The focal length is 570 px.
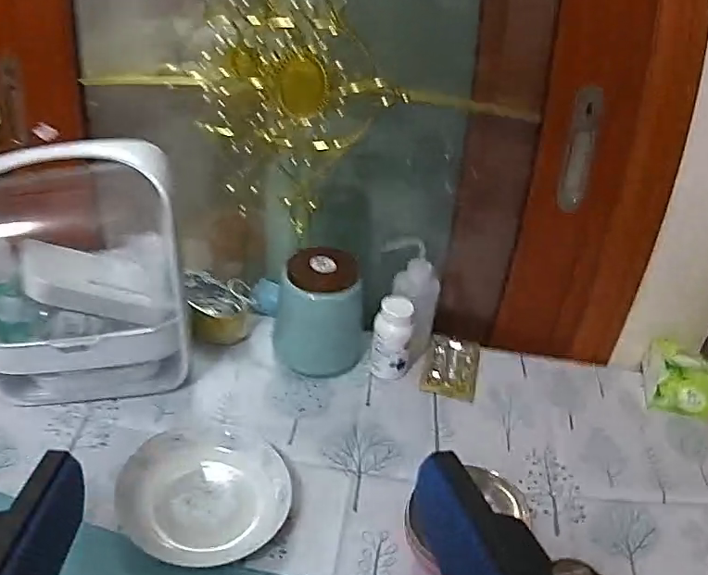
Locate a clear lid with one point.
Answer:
(68, 287)

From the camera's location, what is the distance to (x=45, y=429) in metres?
0.58

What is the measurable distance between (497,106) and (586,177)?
144mm

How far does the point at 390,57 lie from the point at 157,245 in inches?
13.87

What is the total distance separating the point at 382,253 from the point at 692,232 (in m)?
0.44

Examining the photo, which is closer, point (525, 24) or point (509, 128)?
point (525, 24)

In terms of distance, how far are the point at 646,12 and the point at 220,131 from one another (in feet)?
1.86

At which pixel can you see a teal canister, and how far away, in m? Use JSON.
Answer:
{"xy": [320, 312], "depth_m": 0.661}

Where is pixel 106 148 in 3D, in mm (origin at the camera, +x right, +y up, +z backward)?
(-250, 146, -531)

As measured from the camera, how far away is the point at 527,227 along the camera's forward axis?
727 mm

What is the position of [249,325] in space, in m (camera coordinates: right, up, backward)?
(-0.142, -0.052, -0.766)

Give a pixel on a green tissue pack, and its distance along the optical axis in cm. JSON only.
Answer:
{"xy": [689, 380], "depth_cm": 71.0}

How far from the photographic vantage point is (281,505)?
531 millimetres

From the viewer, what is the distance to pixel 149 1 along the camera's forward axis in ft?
2.02

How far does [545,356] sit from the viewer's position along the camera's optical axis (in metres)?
0.82

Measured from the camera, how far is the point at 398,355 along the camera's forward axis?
70.3 centimetres

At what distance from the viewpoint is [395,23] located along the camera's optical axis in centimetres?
62.0

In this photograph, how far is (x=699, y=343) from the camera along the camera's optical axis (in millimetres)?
764

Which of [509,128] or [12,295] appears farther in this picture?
[509,128]

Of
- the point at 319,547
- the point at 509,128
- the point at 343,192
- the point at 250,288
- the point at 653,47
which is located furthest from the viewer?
the point at 250,288

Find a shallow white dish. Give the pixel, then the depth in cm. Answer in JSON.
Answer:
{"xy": [204, 497], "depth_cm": 54.4}
